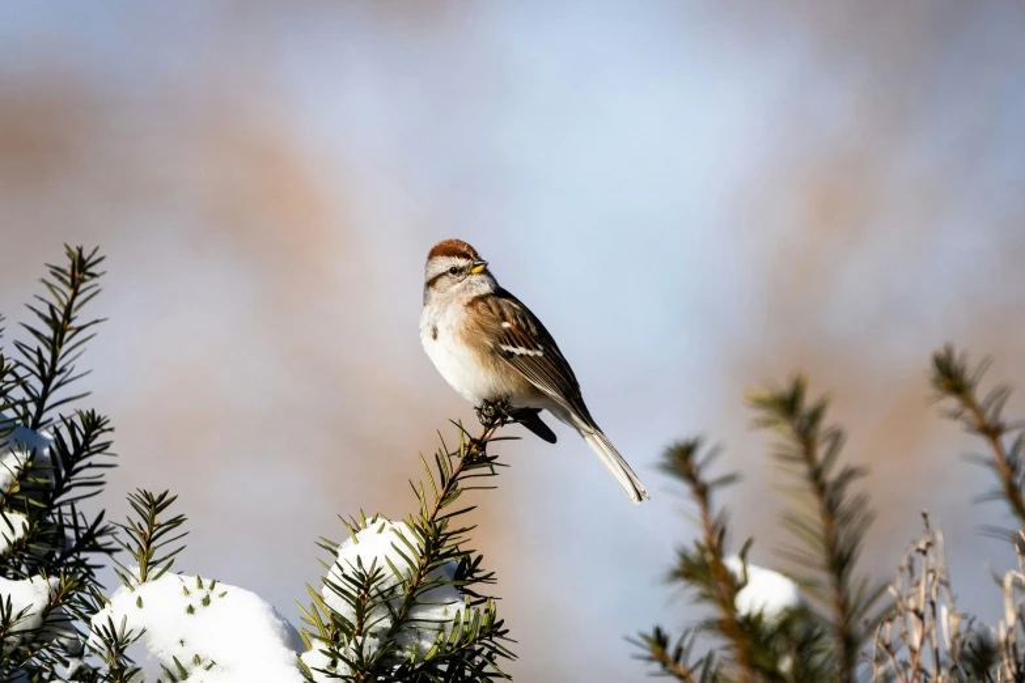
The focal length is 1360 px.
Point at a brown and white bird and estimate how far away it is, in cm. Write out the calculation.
Pixel: (504, 352)
Edge pixels: (426, 268), (640, 499)
Apparent size = sqrt((640 - 426)^2 + (499 - 268)^2) = 315 px
Physical size ≈ 13.5 cm
Depth = focal length * physical size / apparent size = 1360 * 13.5 / 315 = 58.3 cm
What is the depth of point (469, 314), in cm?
58.2
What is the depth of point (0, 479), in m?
0.326
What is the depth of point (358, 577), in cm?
32.3
